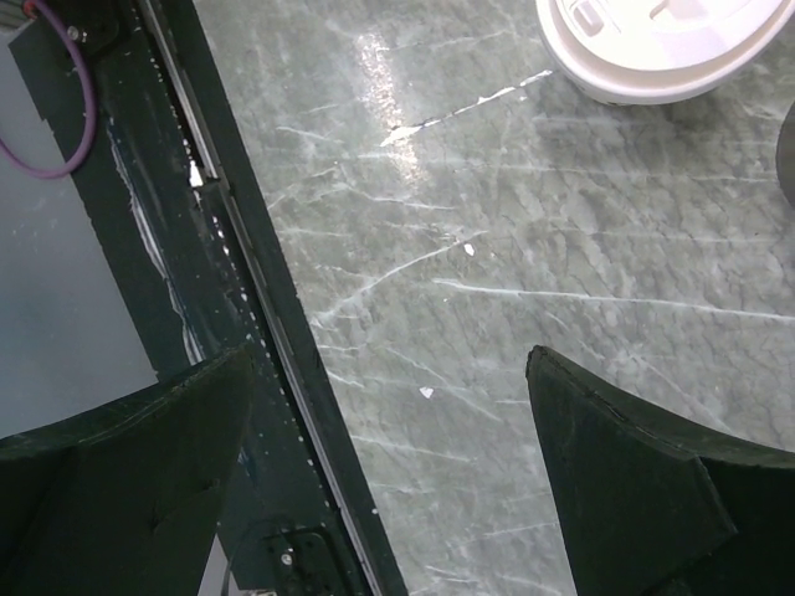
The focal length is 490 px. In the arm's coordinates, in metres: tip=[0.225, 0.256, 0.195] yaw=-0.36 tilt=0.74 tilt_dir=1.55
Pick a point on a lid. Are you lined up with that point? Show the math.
Lid: at (647, 36)
Going straight down, the gripper lands at: (484, 274)
Offset right in the image ≈ 0.074 m
Offset up in the image ≈ 0.102 m
Image right, in the arm's axes = (cos(yaw), sin(yaw)) = (cos(-0.36), sin(-0.36)) = (0.936, -0.352)
Image up, in the arm's axes = (-sin(yaw), cos(yaw)) = (0.352, 0.936)
Move = offset right * image right + offset up * image up = 0.074 * (0.936, -0.352) + 0.102 * (0.352, 0.936) = (0.105, 0.069) m
Goal = tip + move = (0.225, 0.256) + (0.105, 0.069) = (0.330, 0.325) m
Length of the move = sqrt(0.105^2 + 0.069^2) = 0.126 m
Lined up (within 0.02 m)? 0.126 >= 0.02, so no
